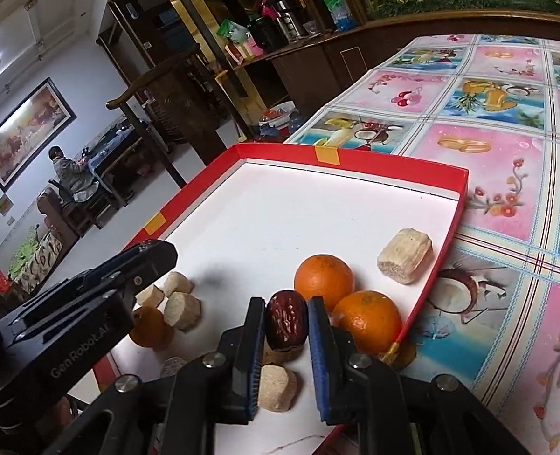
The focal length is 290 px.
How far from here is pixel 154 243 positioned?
166 mm

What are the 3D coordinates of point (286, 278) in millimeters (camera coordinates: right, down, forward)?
(4, 34, 191)

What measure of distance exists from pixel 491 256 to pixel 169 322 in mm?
216

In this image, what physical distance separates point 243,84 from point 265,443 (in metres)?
2.231

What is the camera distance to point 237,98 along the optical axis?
2058 mm

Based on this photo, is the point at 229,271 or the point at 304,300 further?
the point at 229,271

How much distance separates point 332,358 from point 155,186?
3.421m

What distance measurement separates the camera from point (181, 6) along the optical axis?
1.647 metres

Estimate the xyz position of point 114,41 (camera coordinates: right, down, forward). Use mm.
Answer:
(-2673, -3012, 3330)

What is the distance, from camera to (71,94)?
138.89 inches

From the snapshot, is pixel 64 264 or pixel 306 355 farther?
pixel 64 264

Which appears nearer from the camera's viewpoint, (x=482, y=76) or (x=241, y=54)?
(x=482, y=76)

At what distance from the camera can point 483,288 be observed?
0.128 meters

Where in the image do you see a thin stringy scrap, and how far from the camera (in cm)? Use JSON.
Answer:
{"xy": [292, 443], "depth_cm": 11.3}

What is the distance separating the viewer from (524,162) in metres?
0.165

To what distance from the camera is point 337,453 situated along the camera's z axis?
104 mm

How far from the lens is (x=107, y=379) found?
16.5cm

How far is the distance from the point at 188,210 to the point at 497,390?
31.2cm
